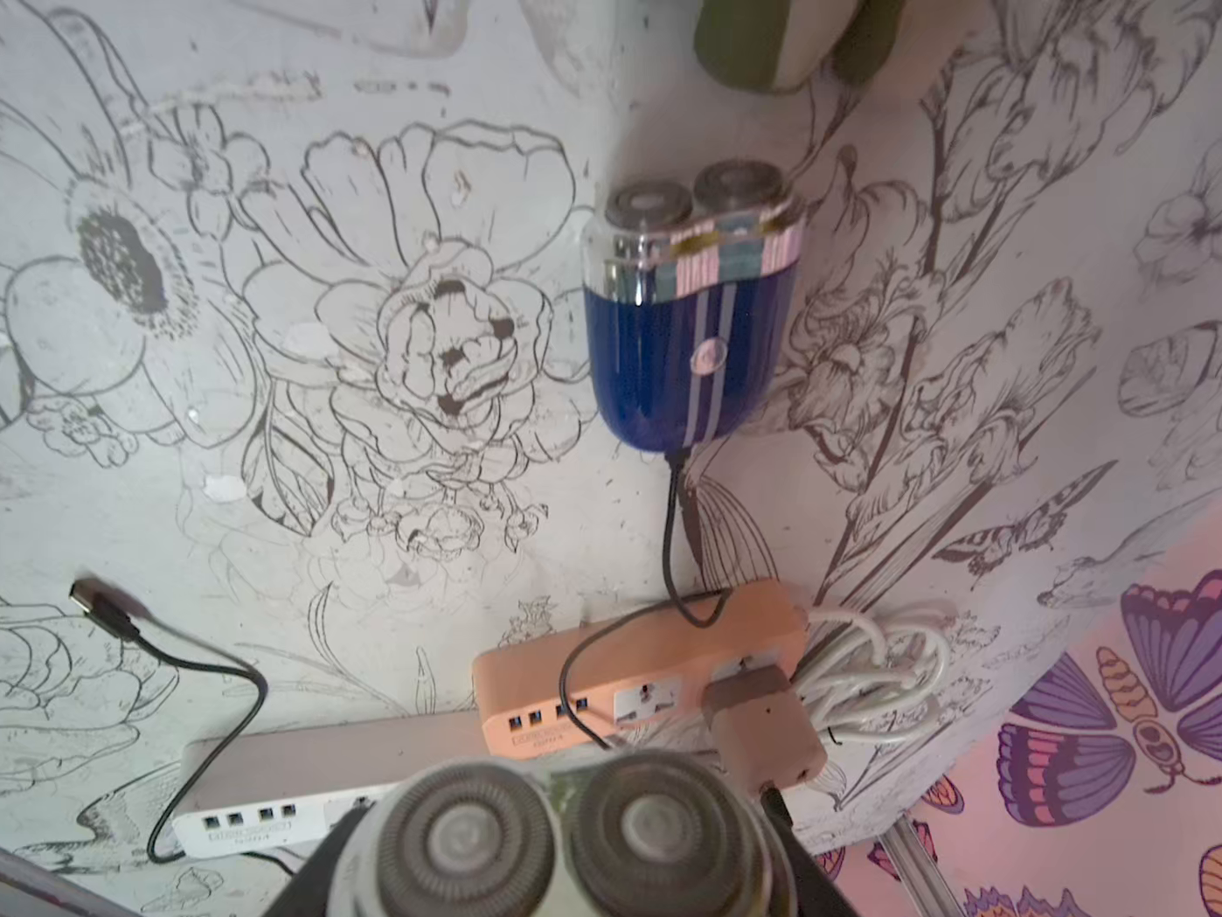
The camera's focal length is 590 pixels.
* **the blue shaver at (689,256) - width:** 5 centimeters
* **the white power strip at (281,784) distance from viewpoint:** 26 centimeters
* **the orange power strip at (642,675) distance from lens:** 27 centimeters
